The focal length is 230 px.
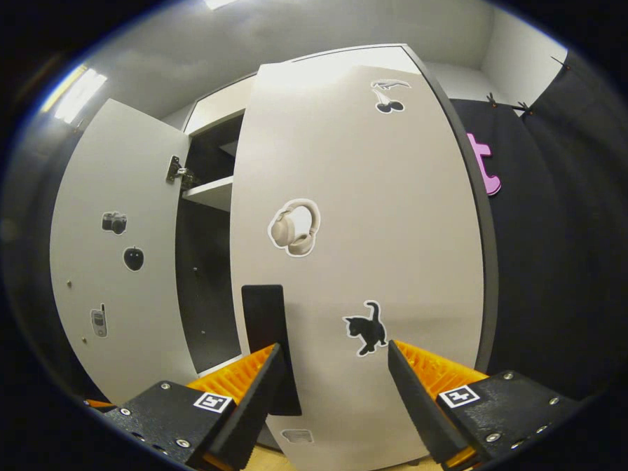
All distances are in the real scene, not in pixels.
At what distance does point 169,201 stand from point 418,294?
0.45m

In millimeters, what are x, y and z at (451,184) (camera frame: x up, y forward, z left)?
(65, 207, -150)

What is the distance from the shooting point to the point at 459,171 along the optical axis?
0.20 m

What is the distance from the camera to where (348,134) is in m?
0.26

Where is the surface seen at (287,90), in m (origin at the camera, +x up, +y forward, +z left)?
(0.290, 0.316, 0.054)

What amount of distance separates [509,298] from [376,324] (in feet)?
2.09

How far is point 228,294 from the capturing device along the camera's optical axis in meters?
0.53

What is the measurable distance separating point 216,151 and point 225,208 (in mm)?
174

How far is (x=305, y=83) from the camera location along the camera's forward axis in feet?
1.01

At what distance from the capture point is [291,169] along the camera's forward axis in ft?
0.91

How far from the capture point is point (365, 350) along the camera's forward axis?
0.695ft

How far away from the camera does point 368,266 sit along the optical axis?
0.23 m

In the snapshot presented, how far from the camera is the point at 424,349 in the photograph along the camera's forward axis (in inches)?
7.56

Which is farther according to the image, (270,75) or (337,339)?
(270,75)

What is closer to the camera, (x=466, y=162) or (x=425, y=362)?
(x=425, y=362)

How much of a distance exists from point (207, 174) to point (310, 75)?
0.34 metres

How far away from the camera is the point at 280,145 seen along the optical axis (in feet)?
0.96

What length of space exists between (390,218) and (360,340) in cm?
15.5

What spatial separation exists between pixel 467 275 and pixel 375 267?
102 millimetres

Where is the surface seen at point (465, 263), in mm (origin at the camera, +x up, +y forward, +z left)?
(-32, 192, -156)

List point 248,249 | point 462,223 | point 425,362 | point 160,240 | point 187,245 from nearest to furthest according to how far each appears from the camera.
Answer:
point 425,362 → point 462,223 → point 248,249 → point 160,240 → point 187,245

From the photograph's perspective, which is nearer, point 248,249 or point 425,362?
point 425,362

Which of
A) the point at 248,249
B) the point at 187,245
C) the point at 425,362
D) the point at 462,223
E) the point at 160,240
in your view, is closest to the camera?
the point at 425,362
